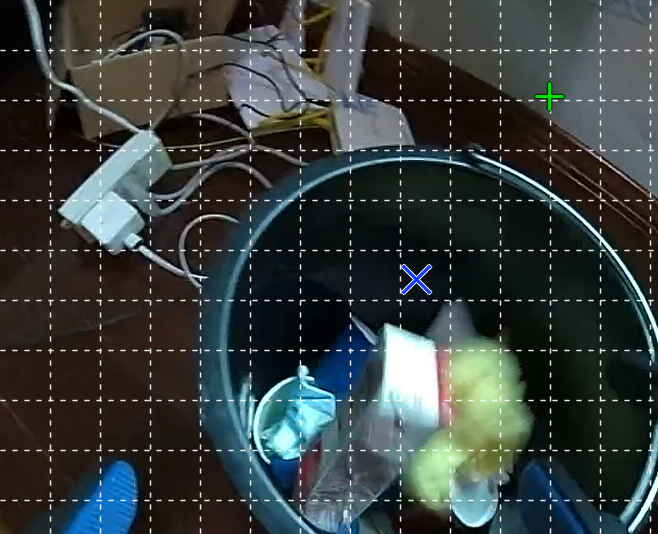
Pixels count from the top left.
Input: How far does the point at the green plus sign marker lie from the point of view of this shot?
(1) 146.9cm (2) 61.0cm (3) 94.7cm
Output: (2) 61.0cm
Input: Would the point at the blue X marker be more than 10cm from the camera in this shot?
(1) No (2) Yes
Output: (2) Yes
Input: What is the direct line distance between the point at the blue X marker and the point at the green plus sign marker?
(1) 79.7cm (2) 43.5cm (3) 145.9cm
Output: (2) 43.5cm
